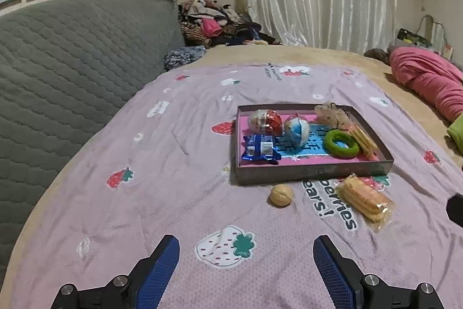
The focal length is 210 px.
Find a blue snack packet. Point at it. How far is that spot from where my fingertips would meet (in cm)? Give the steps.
Where the fingertips would meet: at (247, 236), depth ≈ 13.1 cm
Blue snack packet: at (260, 146), depth ≈ 37.4 cm
Ahead = object depth - fingertip depth = 37.4 - 13.1 = 24.3 cm
Right of the fingertips ≈ 2.2 cm
Down from the fingertips ≈ -9.9 cm
Total distance = sqrt(ahead^2 + right^2 + down^2) = sqrt(24.3^2 + 2.2^2 + (-9.9)^2) = 26.3 cm
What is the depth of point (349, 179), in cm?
30.6
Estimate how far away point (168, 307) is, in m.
0.195
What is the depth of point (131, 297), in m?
0.062
